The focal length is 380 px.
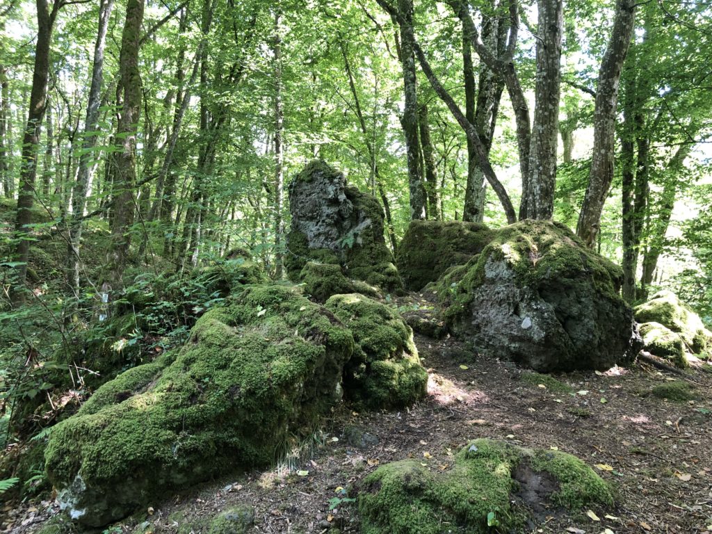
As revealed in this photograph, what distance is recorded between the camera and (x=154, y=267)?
5.43 meters

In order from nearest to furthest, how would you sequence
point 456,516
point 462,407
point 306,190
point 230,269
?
point 456,516 < point 462,407 < point 230,269 < point 306,190

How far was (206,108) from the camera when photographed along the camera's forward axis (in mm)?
14266

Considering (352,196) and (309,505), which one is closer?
(309,505)

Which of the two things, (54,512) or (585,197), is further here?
(585,197)

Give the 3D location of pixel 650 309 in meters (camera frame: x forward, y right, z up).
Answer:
(7.39, 5.73, -0.82)

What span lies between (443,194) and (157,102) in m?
13.8

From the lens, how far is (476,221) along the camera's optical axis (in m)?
11.6

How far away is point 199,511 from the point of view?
9.35ft

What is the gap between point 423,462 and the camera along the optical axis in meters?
3.16

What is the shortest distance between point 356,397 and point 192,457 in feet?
5.73

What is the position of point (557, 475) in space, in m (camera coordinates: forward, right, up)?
(2.76, 1.47, -1.51)

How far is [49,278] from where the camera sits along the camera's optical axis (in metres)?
12.7

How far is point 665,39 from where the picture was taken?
9562 millimetres

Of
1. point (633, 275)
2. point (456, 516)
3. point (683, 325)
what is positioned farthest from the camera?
point (633, 275)

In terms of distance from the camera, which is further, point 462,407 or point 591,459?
point 462,407

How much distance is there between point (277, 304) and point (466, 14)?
772cm

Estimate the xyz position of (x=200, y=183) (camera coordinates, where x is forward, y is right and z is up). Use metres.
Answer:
(9.86, -4.03, 2.16)

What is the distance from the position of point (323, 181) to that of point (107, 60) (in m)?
13.4

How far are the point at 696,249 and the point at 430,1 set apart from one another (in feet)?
37.1

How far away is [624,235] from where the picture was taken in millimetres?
12062

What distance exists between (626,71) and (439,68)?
5.03m

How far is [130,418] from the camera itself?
3.10m
